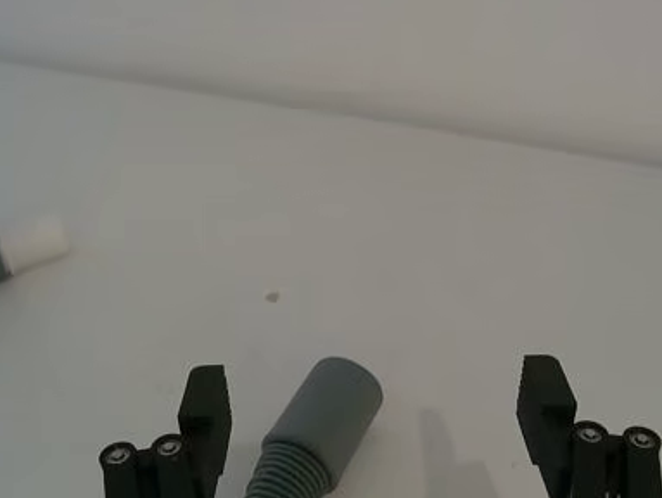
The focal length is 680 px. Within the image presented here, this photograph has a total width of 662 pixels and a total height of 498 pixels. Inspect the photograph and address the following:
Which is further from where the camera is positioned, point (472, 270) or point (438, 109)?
point (438, 109)

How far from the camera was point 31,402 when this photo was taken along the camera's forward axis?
284 mm

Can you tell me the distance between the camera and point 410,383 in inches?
11.61

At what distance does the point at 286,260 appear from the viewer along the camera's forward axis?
1.153 feet

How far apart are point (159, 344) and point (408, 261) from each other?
13.1cm

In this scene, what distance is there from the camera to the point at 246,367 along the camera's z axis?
0.30m

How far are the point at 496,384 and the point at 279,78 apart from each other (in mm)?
275

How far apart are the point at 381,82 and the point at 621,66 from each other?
0.484ft

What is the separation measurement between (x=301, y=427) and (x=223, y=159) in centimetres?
22.8

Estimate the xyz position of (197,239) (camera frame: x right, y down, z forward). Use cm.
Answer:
(-7.0, -0.5, 36.2)

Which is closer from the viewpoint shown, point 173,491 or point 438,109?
point 173,491

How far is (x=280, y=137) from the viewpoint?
1.439 ft

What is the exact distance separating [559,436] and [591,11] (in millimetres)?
306

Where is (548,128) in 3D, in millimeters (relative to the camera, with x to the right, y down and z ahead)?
(140, -77, 439)

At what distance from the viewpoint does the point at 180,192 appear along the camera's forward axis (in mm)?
393

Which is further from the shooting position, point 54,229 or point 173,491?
point 54,229

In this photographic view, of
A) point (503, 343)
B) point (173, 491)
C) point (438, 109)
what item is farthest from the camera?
point (438, 109)

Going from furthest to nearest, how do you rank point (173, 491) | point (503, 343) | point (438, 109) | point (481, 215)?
point (438, 109)
point (481, 215)
point (503, 343)
point (173, 491)

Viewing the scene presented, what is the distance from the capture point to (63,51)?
51.8cm

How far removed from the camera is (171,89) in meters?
0.50

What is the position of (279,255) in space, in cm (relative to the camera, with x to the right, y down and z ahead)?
(-2.7, 0.4, 35.5)

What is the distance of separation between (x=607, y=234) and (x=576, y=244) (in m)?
0.02

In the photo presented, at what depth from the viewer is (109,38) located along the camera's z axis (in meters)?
0.50
